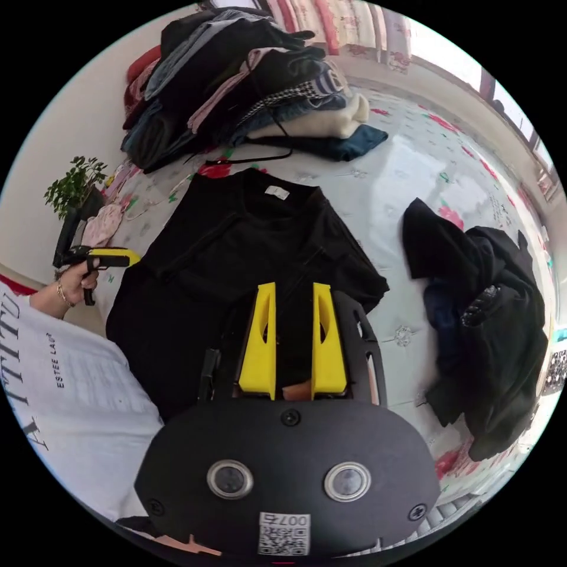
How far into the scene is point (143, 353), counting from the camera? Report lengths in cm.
27.5

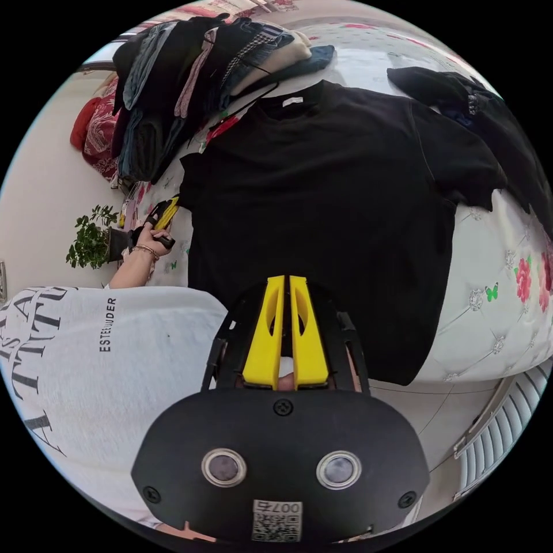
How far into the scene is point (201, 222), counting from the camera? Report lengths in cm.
36.7

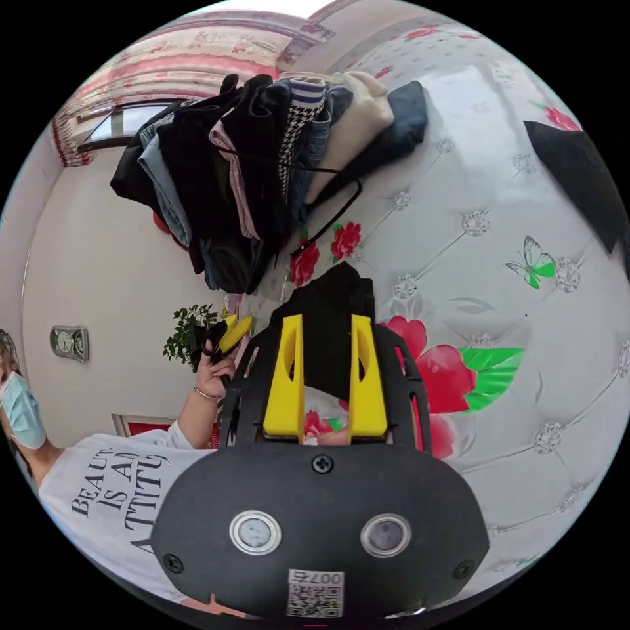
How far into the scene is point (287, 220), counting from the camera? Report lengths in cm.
45.3

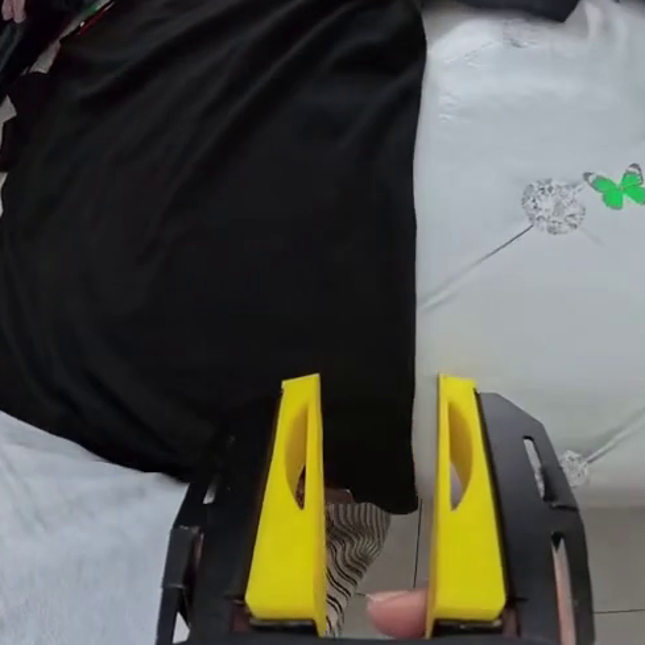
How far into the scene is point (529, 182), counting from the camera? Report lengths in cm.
17.8

